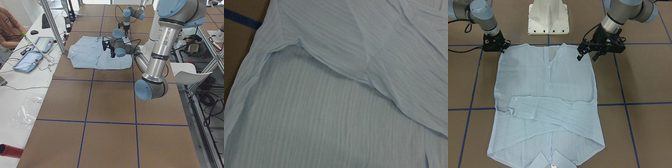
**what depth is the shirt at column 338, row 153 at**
~31.2 centimeters

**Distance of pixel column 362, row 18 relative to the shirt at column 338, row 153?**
~17.0 centimeters

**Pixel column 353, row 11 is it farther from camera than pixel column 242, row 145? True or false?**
True

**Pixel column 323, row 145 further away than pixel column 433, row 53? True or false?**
False

